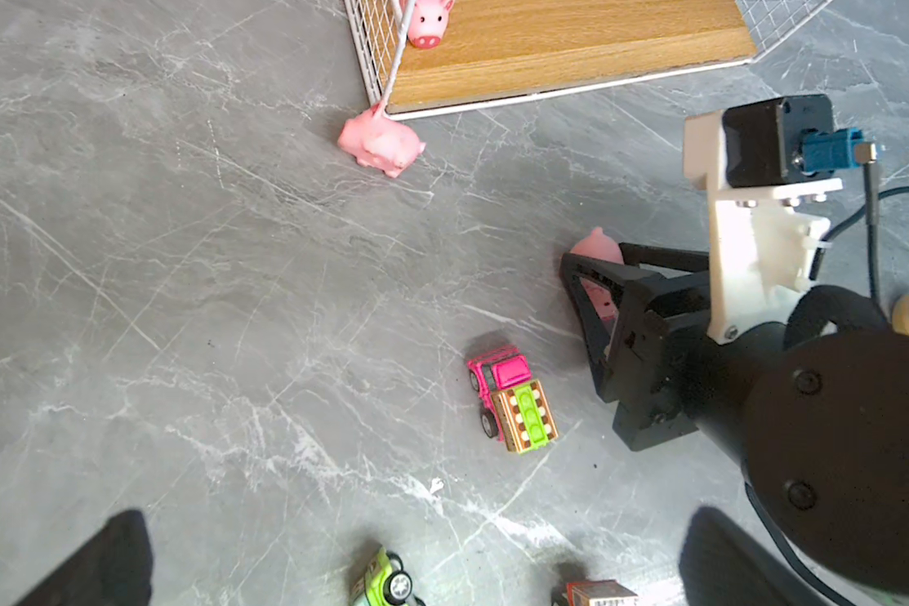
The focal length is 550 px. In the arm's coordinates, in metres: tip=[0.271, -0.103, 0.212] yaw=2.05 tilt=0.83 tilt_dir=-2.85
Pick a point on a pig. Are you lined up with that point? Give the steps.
Pig: at (378, 140)
Spot straight below the gripper: (333, 477)
Gap right in the image: about 0.013 m
Gap up in the image: about 0.164 m
Image right, in the arm's axes = (cos(yaw), sin(yaw)) = (cos(2.05), sin(2.05)) = (-0.461, 0.887)
Image up, in the arm's axes = (-sin(yaw), cos(yaw)) = (-0.887, -0.461)
Move = gap right * image right + gap up * image up = 0.013 * (-0.461, 0.887) + 0.164 * (-0.887, -0.461) = (-0.151, -0.064) m
New position = tip + move = (0.271, -0.103) + (-0.151, -0.064) = (0.120, -0.167) m
Length of the move = sqrt((-0.151)^2 + (-0.064)^2) = 0.164 m
Lined up (within 0.02 m)? 0.164 >= 0.02, so no
